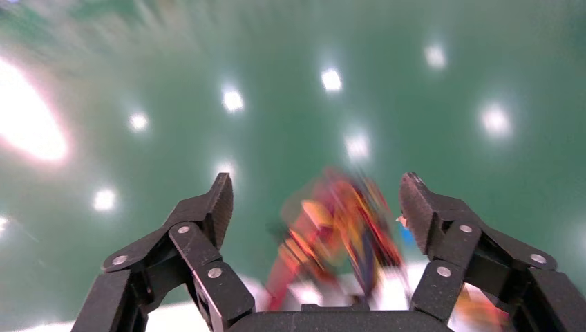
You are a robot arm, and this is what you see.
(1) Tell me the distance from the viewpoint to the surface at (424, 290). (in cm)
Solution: 7.6 cm
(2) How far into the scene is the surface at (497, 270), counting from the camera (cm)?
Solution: 9.5 cm
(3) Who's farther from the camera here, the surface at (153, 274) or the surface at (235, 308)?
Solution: The surface at (153, 274)
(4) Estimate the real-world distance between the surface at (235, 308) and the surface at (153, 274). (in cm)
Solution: 3.8 cm
